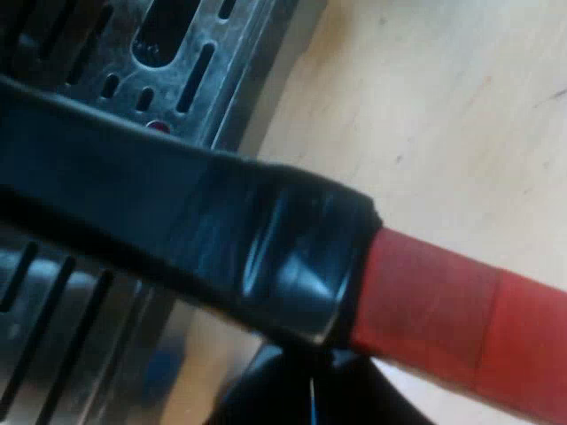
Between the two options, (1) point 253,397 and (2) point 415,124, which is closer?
(1) point 253,397

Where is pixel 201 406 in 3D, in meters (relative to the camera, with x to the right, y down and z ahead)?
(-0.042, 0.086, 0.257)

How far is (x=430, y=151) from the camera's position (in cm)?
29.3

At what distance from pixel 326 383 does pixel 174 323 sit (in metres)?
0.191

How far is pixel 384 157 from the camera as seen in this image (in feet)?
0.960

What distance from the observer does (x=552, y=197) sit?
0.945 ft

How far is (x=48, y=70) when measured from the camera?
0.745 ft

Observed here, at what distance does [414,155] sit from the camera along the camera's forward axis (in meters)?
0.293

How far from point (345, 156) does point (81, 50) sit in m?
0.139

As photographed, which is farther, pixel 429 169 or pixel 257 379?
pixel 429 169

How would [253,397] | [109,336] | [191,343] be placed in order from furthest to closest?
[191,343], [109,336], [253,397]

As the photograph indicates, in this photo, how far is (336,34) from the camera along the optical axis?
0.310 meters

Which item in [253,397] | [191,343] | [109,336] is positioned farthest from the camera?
[191,343]

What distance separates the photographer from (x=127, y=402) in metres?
0.210

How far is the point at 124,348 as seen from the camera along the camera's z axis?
0.210 metres

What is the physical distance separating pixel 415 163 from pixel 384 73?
5.6 cm

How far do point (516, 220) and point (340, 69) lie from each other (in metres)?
0.127

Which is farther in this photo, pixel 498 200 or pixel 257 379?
pixel 498 200

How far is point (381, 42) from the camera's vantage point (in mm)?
309

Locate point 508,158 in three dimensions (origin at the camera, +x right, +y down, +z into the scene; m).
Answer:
(0.117, -0.036, 0.291)

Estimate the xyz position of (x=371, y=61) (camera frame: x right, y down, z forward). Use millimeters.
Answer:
(46, -94, 307)

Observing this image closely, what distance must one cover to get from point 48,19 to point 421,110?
190mm
